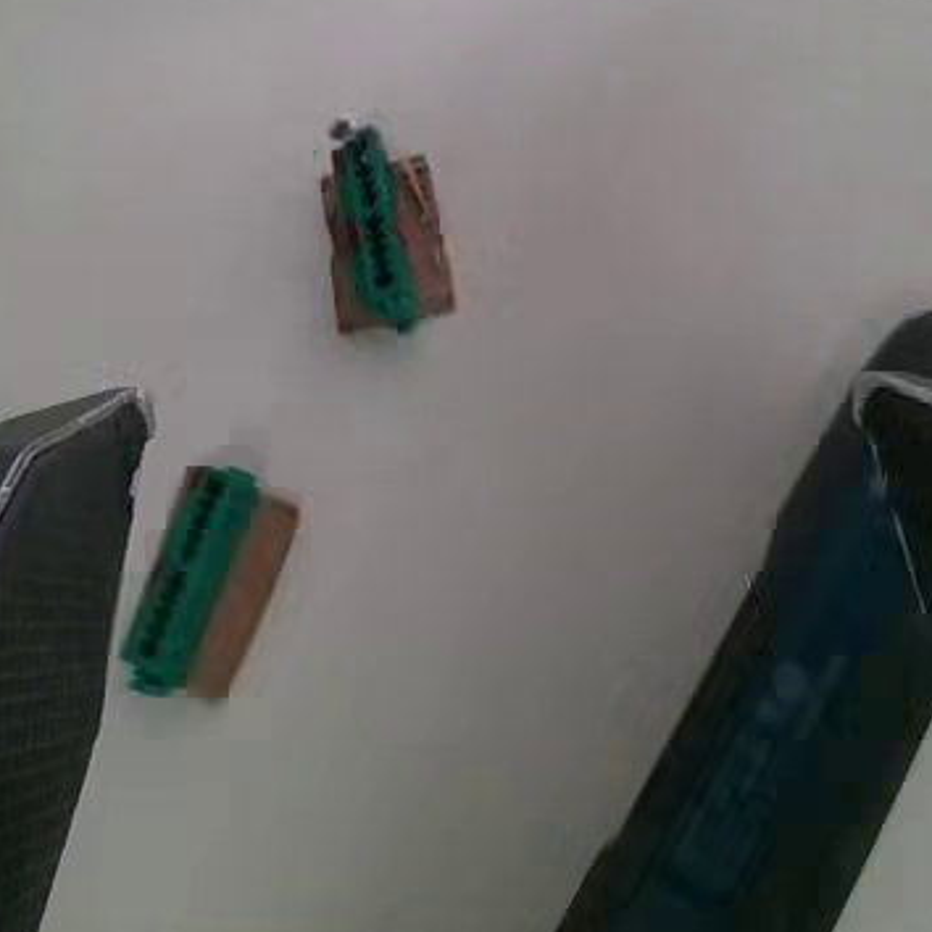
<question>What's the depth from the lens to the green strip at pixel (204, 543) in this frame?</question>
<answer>I'd estimate 19.3 centimeters.</answer>
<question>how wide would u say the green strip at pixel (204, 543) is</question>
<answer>I'd put it at 1.3 centimeters.</answer>
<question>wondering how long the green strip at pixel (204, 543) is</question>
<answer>Somewhere around 4.4 centimeters.</answer>
